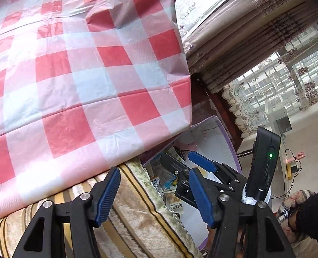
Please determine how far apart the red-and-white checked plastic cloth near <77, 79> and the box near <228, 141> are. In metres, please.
0.424 metres
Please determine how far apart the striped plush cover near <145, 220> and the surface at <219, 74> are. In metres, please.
1.625 metres
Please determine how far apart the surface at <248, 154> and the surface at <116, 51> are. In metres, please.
1.197 metres
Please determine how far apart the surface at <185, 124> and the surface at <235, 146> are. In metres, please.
1.711 metres
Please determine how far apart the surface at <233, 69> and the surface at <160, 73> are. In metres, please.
1.387 metres
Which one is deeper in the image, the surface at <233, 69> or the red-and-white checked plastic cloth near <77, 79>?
The surface at <233, 69>
